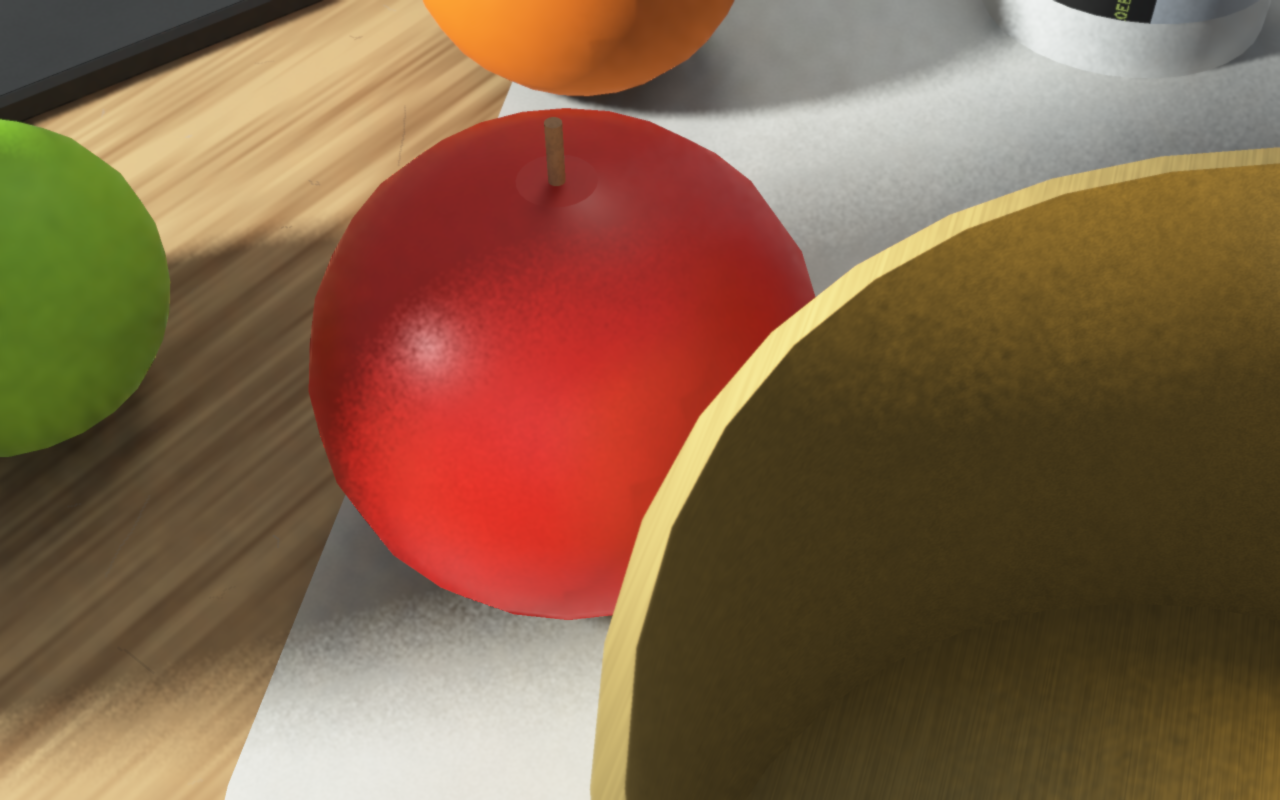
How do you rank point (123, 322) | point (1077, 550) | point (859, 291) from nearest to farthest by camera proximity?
point (859, 291) → point (1077, 550) → point (123, 322)

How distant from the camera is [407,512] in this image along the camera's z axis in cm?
21.6

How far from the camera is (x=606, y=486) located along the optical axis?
0.207 metres

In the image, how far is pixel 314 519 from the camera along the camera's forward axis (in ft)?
0.887

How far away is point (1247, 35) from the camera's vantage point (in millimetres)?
357

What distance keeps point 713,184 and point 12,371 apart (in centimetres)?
12.0

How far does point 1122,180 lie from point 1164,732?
0.317ft

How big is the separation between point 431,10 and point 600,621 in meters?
0.151

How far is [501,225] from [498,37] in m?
0.120

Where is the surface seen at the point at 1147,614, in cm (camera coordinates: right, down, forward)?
(8.4, 3.5, 25.0)

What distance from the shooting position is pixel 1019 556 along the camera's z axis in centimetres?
23.6

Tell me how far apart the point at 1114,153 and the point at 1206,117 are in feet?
0.088

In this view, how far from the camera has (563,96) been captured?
35.2 centimetres

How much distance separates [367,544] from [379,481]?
5.2cm

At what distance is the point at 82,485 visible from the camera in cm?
27.6

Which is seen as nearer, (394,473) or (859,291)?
(859,291)

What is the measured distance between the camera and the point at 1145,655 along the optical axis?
24.4 centimetres

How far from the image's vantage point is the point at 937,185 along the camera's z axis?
1.081ft

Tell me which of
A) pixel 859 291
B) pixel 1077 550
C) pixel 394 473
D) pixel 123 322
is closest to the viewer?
pixel 859 291

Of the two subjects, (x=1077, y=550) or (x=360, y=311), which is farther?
(x=1077, y=550)

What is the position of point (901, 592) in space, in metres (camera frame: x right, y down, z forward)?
(0.040, 0.029, 0.229)

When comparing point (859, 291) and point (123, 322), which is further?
point (123, 322)

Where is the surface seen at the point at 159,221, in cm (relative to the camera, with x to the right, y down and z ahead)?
(-10.3, -3.8, 32.5)
